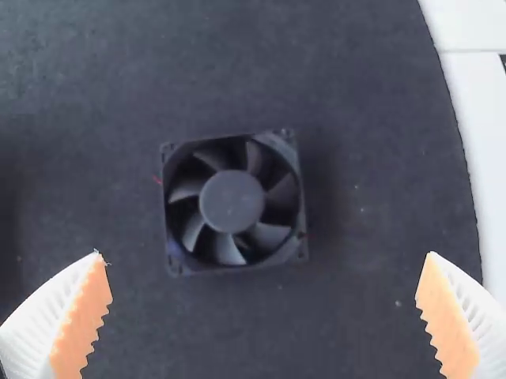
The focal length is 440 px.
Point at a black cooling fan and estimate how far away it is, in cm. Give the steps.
Position in the image: (234, 199)
Endpoints: (165, 211), (302, 194)
Size in pixels = sqrt((302 - 165)^2 + (211 - 194)^2) = 138 px
Physical size: about 9.3 cm
Distance = focal length * physical size / size in pixels = 440 * 9.3 / 138 = 29.7 cm
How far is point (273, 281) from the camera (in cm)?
31.4
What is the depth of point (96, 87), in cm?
33.3
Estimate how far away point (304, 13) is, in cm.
34.4
